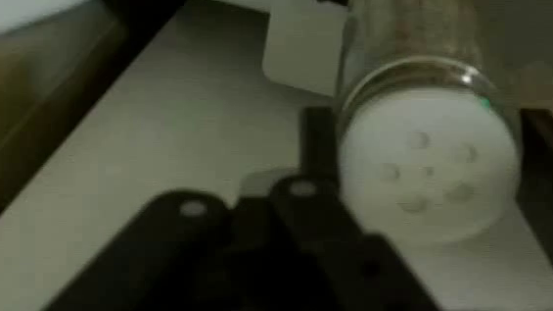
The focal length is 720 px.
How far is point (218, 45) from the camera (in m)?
0.484
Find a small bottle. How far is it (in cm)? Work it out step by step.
Pixel: (427, 117)
Edge pixels: (338, 98), (502, 90)
Span in pixels = √((502 − 338)² + (98 − 90)²) = 164 px
True span ≈ 3.4 cm
Distance = focal length × true span ÷ span in pixels = 720 × 3.4 ÷ 164 = 14.9 cm
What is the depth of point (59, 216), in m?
0.361
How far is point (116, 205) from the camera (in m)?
0.368
